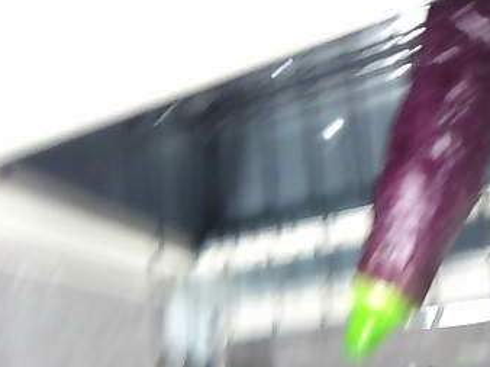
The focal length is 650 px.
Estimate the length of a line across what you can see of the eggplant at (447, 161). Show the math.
Real span: about 3.5 cm
Edge pixels: (389, 144), (484, 173)
Span in pixels = sqrt((484 - 389)^2 + (173 - 144)^2) = 99 px
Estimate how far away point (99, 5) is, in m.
0.17
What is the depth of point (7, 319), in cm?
46.3
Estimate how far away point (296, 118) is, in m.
0.35
